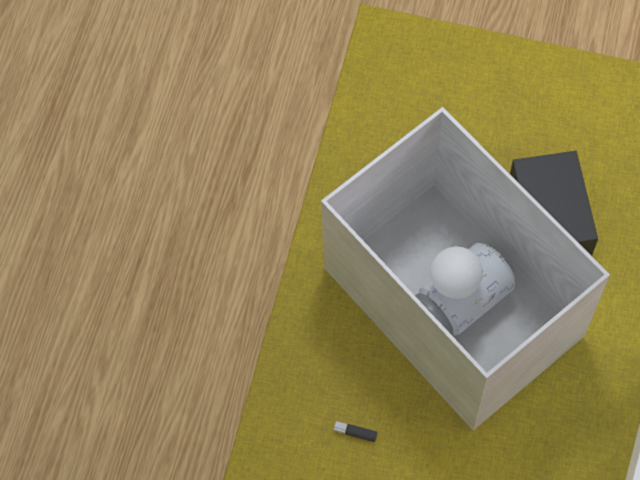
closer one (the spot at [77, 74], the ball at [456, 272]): The ball at [456, 272]
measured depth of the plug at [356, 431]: 1.95 metres
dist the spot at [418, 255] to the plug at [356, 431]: 0.26 metres
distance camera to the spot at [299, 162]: 3.10 metres
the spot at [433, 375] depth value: 1.95 metres
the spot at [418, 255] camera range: 2.06 metres
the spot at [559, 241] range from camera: 1.86 metres
